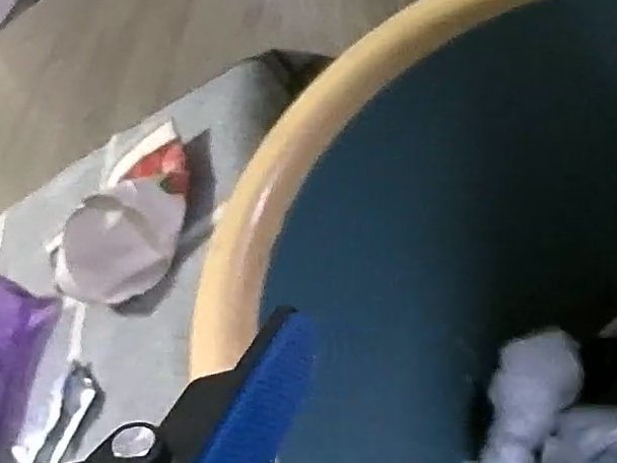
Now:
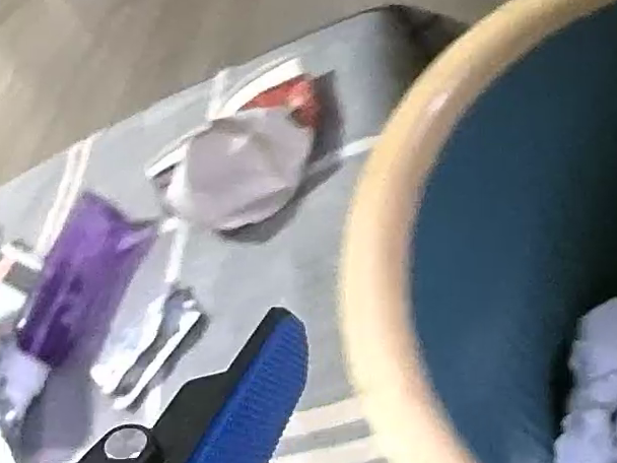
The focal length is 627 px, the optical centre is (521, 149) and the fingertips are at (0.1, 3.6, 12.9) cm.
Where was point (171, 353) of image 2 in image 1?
[75, 431]
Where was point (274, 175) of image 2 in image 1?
[151, 246]
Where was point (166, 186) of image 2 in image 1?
[55, 266]
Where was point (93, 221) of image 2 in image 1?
[4, 302]
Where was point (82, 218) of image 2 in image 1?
out of view
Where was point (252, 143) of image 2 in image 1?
[125, 217]
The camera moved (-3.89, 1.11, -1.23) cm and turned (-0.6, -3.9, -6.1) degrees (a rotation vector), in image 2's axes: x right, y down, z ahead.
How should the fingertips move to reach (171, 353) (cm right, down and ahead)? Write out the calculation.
Same point in image 1: (75, 431)
Lens distortion: too large to triangulate
Depth: about 21.9 cm
Right of the camera: about -14.4 cm
Down from the camera: about 8.4 cm
From the fingertips = (right, down, depth) - fingertips = (-14.4, 8.4, 21.9) - (0.1, 3.6, 12.9) = (-14.5, 4.8, 9.0) cm
Between the fingers? no
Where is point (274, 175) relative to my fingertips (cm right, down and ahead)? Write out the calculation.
Same point in image 1: (151, 246)
Lens distortion: too large to triangulate
Depth: about 25.2 cm
Right of the camera: about -10.5 cm
Down from the camera: about 1.1 cm
From the fingertips = (right, down, depth) - fingertips = (-10.5, 1.1, 25.2) - (0.1, 3.6, 12.9) = (-10.6, -2.5, 12.3) cm
Between the fingers? no
